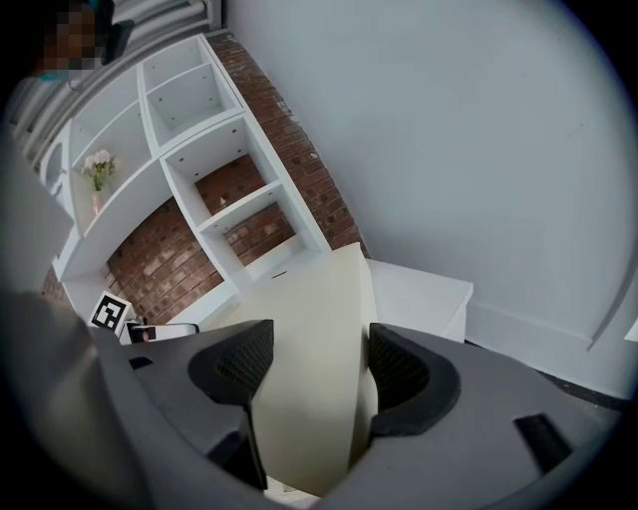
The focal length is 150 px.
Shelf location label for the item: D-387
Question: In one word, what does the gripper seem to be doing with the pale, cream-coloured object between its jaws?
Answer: Gripping

Question: Between the spot at pixel (210, 233) and the spot at pixel (407, 196), which is nearer the lens?
Answer: the spot at pixel (210, 233)

Question: the depth at the spot @ (424, 294)? Roughly is fine. Say it as you would aloud.
Answer: seventeen centimetres

Question: How far apart are the spot @ (424, 294) and the spot at pixel (405, 166) in real space, point to point? Roughly is fine. Say it as you would aloud.
Answer: forty-three centimetres

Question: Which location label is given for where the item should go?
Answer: The item should go to location D-387.

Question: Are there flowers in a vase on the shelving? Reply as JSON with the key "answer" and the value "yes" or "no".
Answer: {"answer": "yes"}

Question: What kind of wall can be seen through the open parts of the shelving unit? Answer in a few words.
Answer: A red brick wall

Question: what is distance of the spot at pixel (239, 168) to the camera
Roughly is fine. Say it as you would aloud.
Answer: sixty centimetres

